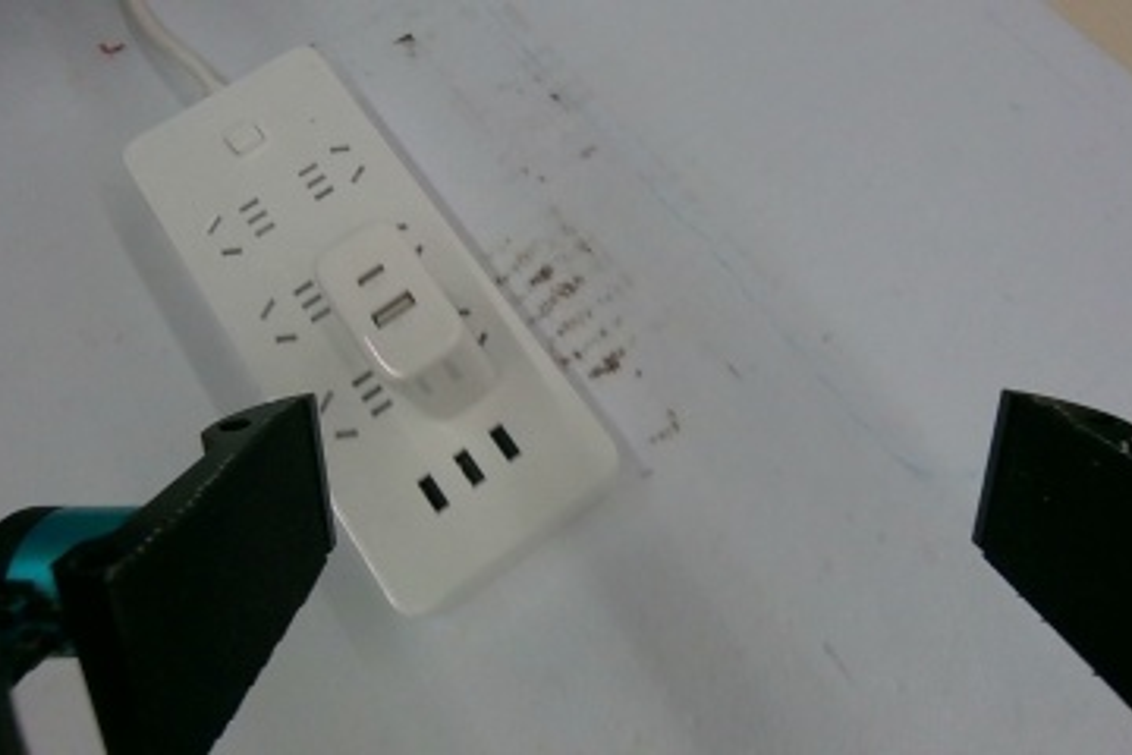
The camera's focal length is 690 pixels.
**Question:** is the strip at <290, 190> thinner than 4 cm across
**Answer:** no

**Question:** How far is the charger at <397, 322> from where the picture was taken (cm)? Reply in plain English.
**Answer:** The charger at <397, 322> sits 23.2 cm from the camera.

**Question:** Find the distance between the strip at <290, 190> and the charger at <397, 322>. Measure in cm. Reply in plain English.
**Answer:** The distance from the strip at <290, 190> to the charger at <397, 322> is 7.2 cm.

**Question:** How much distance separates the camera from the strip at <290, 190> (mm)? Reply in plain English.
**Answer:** The strip at <290, 190> lies at roughly 255 mm from the camera.

